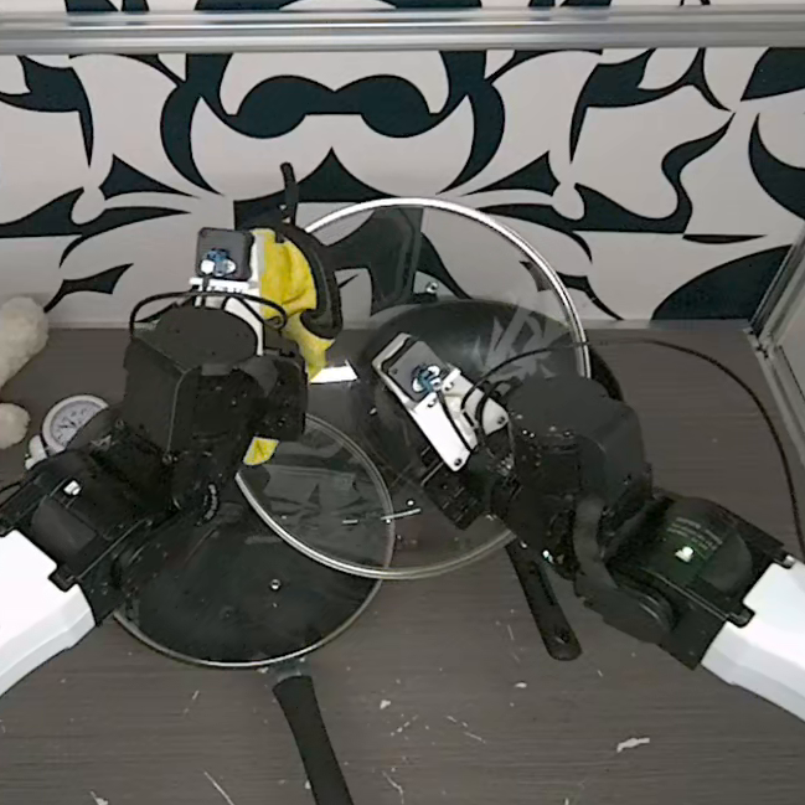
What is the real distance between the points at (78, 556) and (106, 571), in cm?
1.6
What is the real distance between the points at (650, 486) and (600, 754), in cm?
45.0
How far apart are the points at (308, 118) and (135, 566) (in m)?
0.706
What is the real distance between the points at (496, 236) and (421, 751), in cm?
48.2
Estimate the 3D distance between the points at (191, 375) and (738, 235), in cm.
95.2
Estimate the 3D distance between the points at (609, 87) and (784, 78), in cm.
18.7
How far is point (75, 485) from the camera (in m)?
0.504
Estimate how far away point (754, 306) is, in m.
1.268
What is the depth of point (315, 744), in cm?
79.3
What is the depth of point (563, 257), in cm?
120.0
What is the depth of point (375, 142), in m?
1.074
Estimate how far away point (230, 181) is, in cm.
110.9
